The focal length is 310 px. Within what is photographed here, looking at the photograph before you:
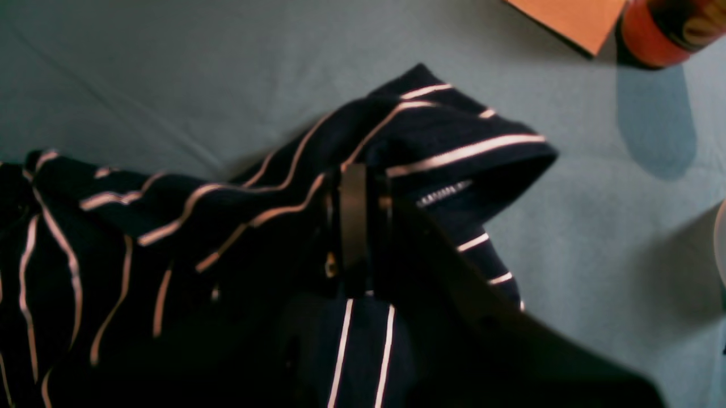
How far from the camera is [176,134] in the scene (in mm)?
194

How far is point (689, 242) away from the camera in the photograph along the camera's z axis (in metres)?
0.215

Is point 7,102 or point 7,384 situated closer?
point 7,384

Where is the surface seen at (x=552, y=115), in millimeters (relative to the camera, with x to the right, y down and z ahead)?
(135, -64, 221)

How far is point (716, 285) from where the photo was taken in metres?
0.211

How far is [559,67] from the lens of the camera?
22.8cm

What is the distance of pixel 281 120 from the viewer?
0.201 metres

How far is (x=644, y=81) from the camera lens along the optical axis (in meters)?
0.234

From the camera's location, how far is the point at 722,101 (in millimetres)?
239

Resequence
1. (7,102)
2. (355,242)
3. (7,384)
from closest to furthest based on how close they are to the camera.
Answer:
(355,242) → (7,384) → (7,102)

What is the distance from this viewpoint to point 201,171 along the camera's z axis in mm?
192

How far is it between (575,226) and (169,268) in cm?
24.8

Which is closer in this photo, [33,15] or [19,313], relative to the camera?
[19,313]

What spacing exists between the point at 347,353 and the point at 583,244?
17.0 centimetres

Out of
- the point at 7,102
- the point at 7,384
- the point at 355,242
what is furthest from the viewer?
the point at 7,102

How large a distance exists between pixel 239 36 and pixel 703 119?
13.75 inches

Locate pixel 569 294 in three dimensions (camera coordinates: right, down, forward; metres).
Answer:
(0.133, 0.059, 0.200)

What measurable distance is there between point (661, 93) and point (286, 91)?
0.279 meters

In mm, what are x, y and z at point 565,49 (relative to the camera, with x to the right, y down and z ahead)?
(152, -116, 232)

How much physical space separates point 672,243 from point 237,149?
0.301 metres

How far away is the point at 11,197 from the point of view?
0.166 m

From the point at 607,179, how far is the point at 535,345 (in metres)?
0.224

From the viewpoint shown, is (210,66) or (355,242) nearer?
(355,242)
